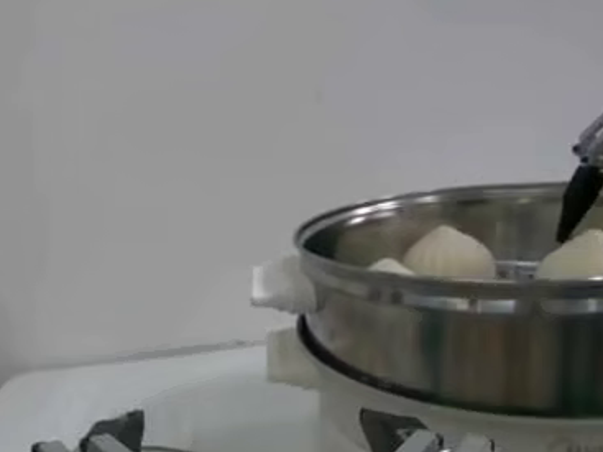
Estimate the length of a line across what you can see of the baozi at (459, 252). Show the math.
True size ~ 6.7 cm
Edges: (410, 249), (492, 254)
Apparent size = sqrt((492 - 410)**2 + (254 - 249)**2) = 82 px
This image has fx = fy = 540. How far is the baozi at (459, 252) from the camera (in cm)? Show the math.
Depth = focal length * true size / apparent size = 540 * 6.7 / 82 = 44.1 cm
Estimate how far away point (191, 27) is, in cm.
63.5
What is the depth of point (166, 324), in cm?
75.3
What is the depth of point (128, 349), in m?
0.765
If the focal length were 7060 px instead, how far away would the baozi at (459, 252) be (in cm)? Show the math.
Depth = focal length * true size / apparent size = 7060 * 6.7 / 82 = 576.9 cm
